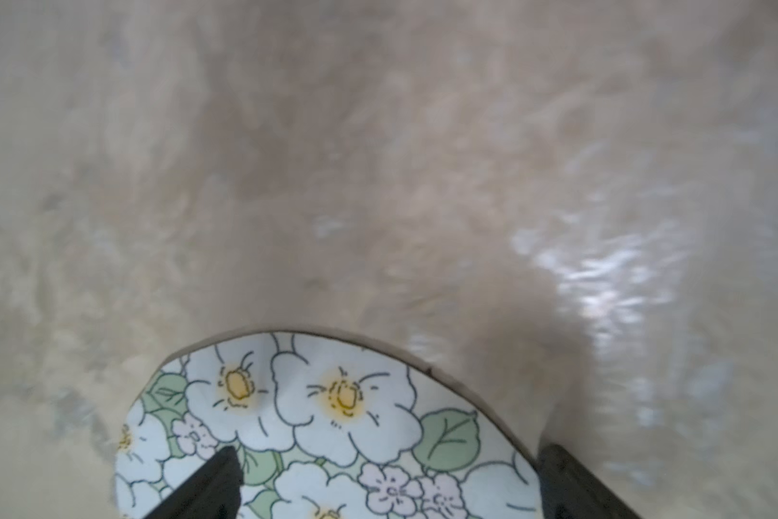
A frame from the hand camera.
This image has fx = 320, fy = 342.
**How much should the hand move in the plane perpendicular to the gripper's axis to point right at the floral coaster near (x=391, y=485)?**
left: 0.0 cm; down: 1.4 cm

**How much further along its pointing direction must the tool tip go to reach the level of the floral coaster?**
about 0.5 cm

